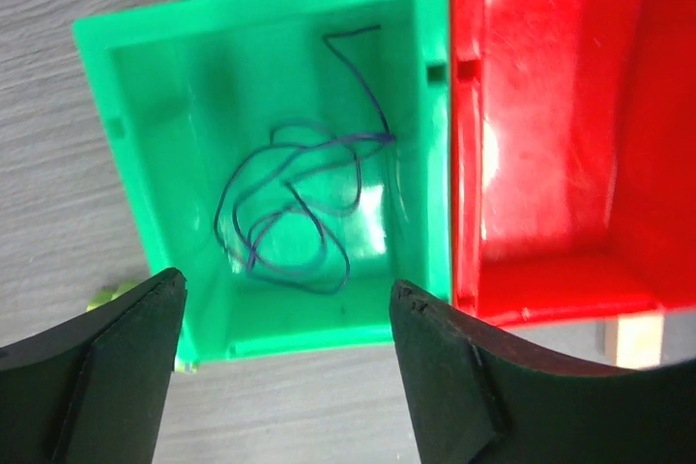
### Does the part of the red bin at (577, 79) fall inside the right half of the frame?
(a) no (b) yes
b

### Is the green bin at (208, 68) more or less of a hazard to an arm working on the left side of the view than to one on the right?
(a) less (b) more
b

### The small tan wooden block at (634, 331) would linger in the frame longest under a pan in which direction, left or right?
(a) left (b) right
b

